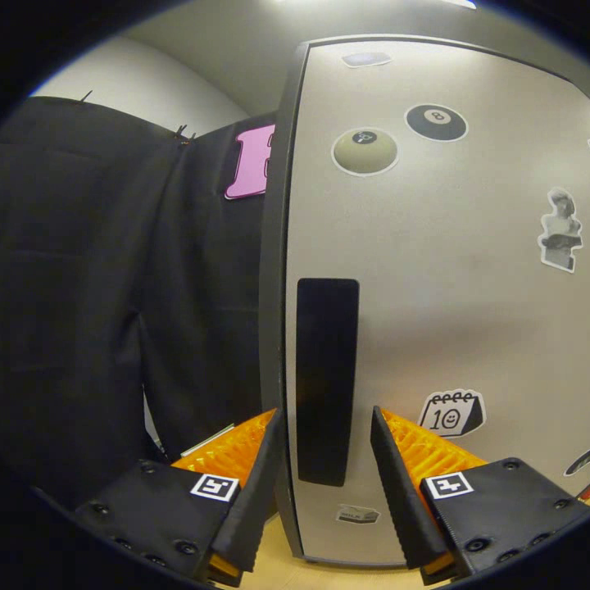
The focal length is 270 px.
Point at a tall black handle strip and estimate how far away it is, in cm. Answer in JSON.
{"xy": [328, 380], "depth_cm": 14.6}
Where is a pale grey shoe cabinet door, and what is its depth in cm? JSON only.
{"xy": [488, 310], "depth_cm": 13.2}
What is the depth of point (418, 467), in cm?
7.9
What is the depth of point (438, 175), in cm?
13.6
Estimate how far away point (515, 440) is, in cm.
12.4
